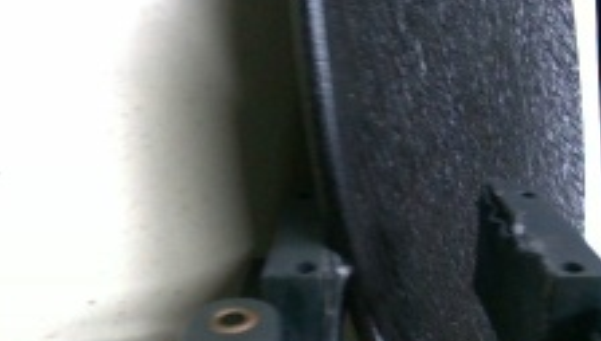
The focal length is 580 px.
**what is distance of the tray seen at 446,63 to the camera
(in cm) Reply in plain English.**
Seen from the camera, the tray seen at 446,63 lies at a depth of 15.0 cm.

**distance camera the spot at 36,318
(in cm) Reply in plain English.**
The picture puts the spot at 36,318 at a depth of 7.4 cm.

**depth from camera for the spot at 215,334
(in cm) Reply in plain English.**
The distance from the camera to the spot at 215,334 comes out to 6.4 cm.

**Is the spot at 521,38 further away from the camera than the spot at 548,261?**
Yes

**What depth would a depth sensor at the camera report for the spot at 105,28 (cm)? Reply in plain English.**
Along the camera's viewing axis, the spot at 105,28 is 8.2 cm out.

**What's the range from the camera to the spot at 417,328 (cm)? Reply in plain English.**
Along the camera's viewing axis, the spot at 417,328 is 10.2 cm out.

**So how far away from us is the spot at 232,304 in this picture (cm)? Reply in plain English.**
In camera coordinates, the spot at 232,304 has a depth of 7.0 cm.

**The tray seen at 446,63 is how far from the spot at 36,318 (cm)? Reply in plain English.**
Going straight from the spot at 36,318 to the tray seen at 446,63 covers 11.4 cm.

